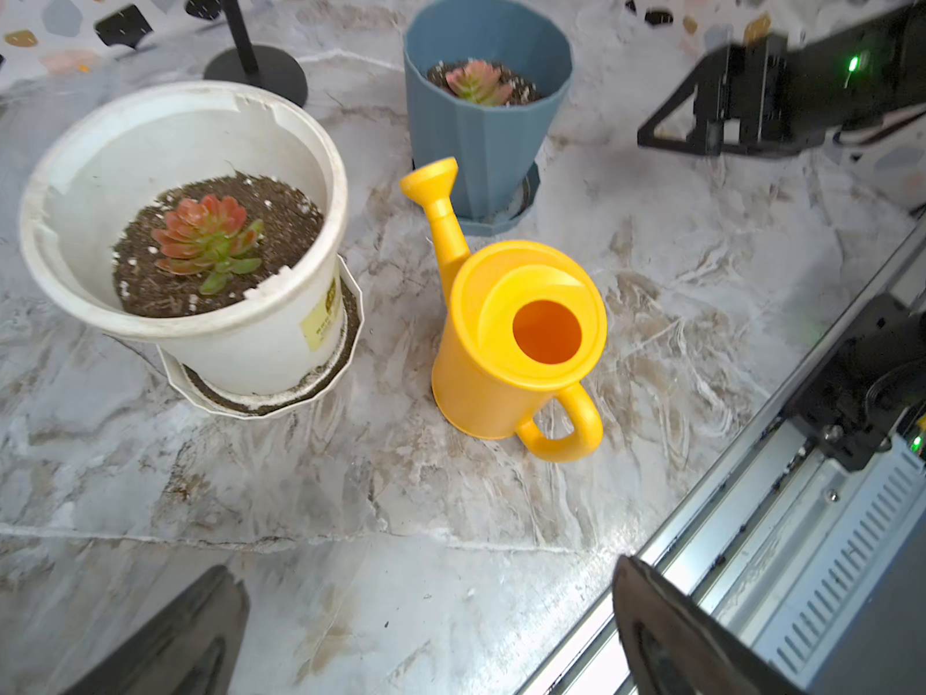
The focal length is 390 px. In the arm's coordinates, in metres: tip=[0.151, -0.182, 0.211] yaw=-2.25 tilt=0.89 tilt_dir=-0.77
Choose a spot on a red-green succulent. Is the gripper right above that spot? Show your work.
Red-green succulent: at (208, 242)
Going straight down, the gripper lands at: (400, 558)
Gap right in the image ≈ -0.125 m
Gap up in the image ≈ 0.168 m
Image right, in the arm's axes = (cos(yaw), sin(yaw)) = (cos(-2.25), sin(-2.25)) = (-0.628, -0.778)
Image up, in the arm's axes = (-sin(yaw), cos(yaw)) = (0.778, -0.628)
Move = gap right × image right + gap up × image up = -0.125 × (-0.628, -0.778) + 0.168 × (0.778, -0.628) = (0.209, -0.008) m
Goal = tip + move = (0.151, -0.182) + (0.209, -0.008) = (0.360, -0.190) m
Distance to move = √(0.209² + (-0.008)²) = 0.209 m
Lined up (within 0.02 m)? 0.209 ≥ 0.02, so no
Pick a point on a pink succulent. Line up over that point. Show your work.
Pink succulent: at (480, 81)
Going straight down, the gripper lands at: (400, 558)
Gap right in the image ≈ 0.055 m
Gap up in the image ≈ 0.338 m
Image right, in the arm's axes = (cos(yaw), sin(yaw)) = (cos(-2.25), sin(-2.25)) = (-0.628, -0.778)
Image up, in the arm's axes = (-sin(yaw), cos(yaw)) = (0.778, -0.628)
Move = gap right × image right + gap up × image up = 0.055 × (-0.628, -0.778) + 0.338 × (0.778, -0.628) = (0.228, -0.255) m
Goal = tip + move = (0.151, -0.182) + (0.228, -0.255) = (0.379, -0.437) m
Distance to move = √(0.228² + (-0.255)²) = 0.342 m
Already lined up (within 0.02 m)? 0.342 ≥ 0.02, so no
